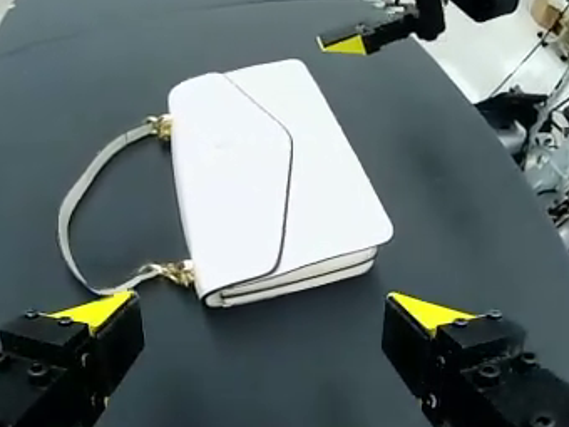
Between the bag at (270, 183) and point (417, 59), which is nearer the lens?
The bag at (270, 183)
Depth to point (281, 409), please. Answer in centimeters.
22.5 centimeters
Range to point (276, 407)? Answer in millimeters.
225 millimeters
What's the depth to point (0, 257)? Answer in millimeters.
248 millimeters
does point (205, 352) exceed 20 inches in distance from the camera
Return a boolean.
False
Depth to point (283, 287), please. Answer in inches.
9.9 inches
